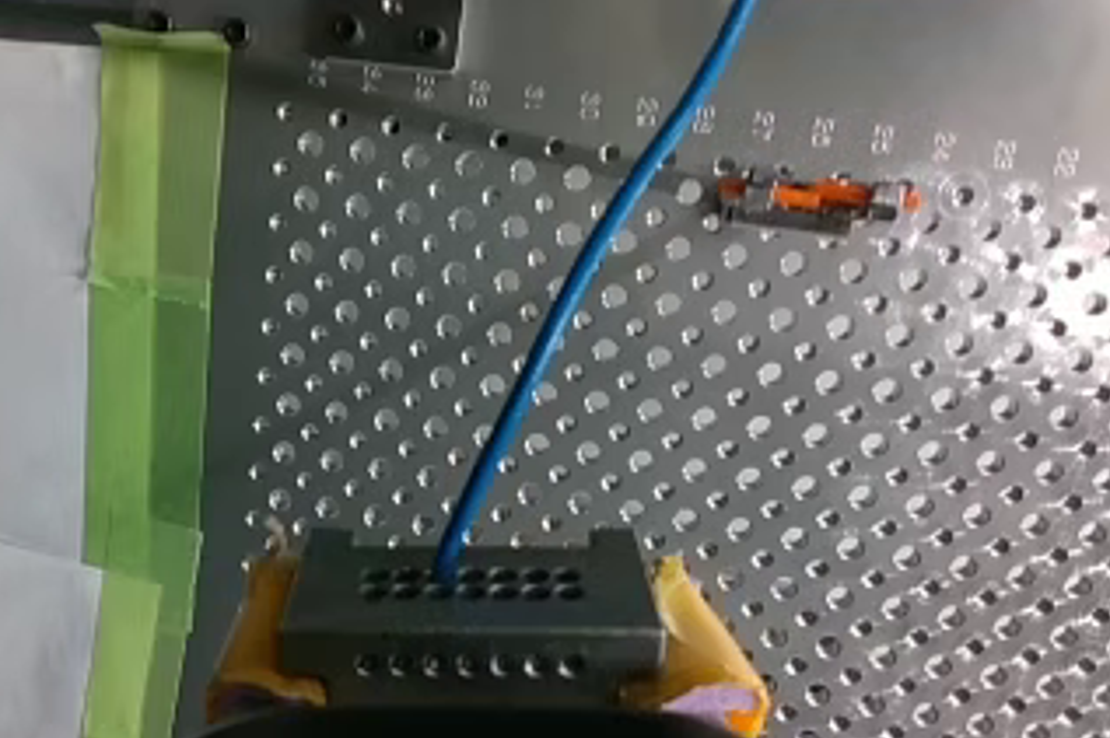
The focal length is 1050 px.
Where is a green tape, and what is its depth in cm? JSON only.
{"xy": [166, 71], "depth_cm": 39.6}
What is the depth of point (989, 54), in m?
0.35
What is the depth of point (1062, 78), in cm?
34.8
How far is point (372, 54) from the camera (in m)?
0.38
